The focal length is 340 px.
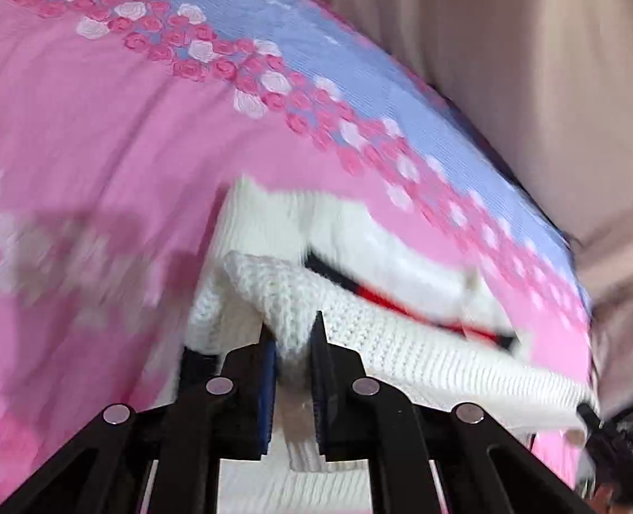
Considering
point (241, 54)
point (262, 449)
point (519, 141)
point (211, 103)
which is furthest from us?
point (519, 141)

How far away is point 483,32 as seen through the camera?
1.352ft

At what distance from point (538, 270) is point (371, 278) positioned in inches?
19.24

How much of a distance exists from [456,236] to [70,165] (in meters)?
0.44

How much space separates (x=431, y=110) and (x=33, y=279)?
2.019 feet

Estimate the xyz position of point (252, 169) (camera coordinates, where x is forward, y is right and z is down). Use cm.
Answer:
(27.6, -5.3, -7.4)

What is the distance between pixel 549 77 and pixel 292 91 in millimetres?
439

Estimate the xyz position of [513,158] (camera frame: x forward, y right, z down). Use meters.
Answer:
(0.598, 0.416, -0.195)

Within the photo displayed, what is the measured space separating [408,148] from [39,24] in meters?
0.47

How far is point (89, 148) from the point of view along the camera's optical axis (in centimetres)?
19.7

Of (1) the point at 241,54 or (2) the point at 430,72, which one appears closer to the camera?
(1) the point at 241,54

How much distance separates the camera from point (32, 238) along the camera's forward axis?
6.23 inches

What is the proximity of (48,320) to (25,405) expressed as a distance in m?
0.06

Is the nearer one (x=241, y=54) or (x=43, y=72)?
(x=43, y=72)

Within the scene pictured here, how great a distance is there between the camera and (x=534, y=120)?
491 mm

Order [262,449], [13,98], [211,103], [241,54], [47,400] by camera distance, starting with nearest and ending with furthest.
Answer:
[262,449] < [47,400] < [13,98] < [211,103] < [241,54]

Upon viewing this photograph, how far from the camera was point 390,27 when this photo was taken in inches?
19.51

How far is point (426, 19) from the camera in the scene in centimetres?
45.3

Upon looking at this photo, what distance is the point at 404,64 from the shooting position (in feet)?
1.85

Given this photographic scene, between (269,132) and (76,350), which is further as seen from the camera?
(269,132)

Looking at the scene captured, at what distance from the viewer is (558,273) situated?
650 millimetres

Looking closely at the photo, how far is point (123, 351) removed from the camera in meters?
0.17

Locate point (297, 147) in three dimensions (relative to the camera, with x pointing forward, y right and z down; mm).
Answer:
(316, -18, -106)
